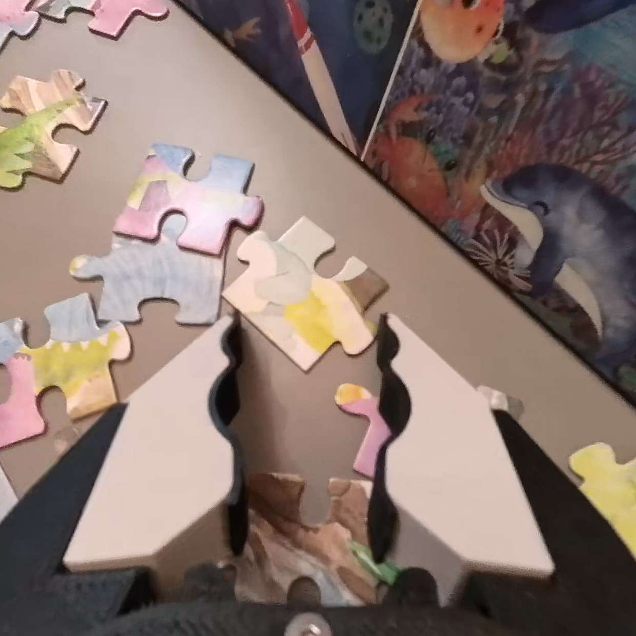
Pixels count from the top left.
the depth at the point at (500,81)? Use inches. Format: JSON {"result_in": 5.0}
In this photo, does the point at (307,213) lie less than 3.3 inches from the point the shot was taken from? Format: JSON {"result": false}
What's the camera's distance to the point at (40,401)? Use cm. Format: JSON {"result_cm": 14.7}
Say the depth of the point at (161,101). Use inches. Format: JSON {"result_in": 7.7}
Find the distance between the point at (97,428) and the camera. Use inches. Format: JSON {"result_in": 3.3}
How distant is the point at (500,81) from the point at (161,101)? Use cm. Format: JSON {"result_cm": 14.4}
